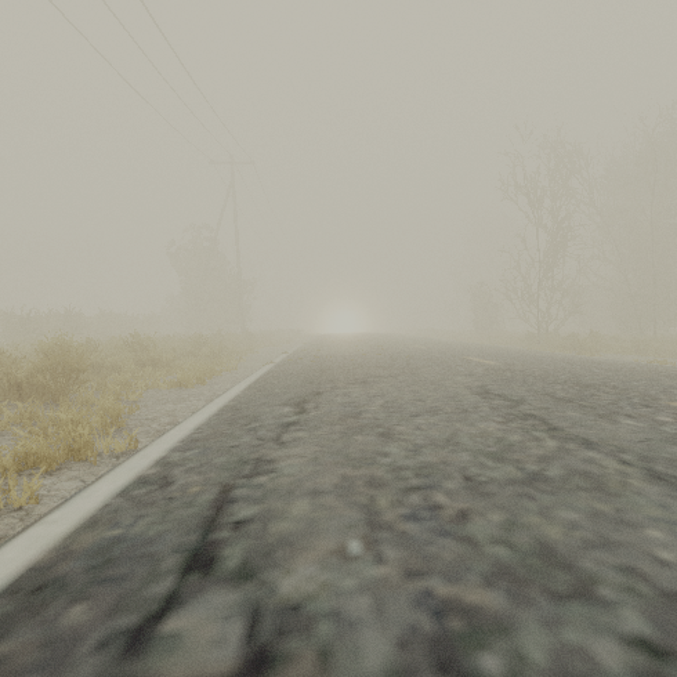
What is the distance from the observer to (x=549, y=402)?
3326 millimetres

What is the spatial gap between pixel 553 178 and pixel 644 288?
856 centimetres

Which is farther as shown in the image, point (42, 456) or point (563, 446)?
point (42, 456)

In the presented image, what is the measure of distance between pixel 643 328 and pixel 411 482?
2665 centimetres

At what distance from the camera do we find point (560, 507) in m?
1.47

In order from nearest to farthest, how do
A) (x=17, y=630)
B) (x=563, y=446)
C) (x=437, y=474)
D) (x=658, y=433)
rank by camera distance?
(x=17, y=630) → (x=437, y=474) → (x=563, y=446) → (x=658, y=433)

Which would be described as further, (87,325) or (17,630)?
(87,325)

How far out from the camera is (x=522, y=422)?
271cm

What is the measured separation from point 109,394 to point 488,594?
16.8ft

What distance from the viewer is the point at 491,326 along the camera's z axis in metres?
29.2

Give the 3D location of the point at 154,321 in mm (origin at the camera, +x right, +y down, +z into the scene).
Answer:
(-11497, -1071, 28867)

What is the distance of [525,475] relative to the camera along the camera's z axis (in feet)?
5.87

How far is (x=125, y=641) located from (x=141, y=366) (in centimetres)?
860

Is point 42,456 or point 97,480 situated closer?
point 97,480

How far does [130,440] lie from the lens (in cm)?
307

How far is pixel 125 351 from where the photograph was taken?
891 cm

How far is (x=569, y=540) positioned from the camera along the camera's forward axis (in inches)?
49.4

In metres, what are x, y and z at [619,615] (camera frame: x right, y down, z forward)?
(0.61, 0.60, 0.93)

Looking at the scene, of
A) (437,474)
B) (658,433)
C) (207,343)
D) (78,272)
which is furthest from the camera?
(78,272)

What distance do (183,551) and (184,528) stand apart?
17 centimetres

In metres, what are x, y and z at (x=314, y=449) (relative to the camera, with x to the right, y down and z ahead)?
(-0.12, 0.59, 2.39)

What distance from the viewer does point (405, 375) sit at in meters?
5.48

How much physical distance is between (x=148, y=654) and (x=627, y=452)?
2.05m
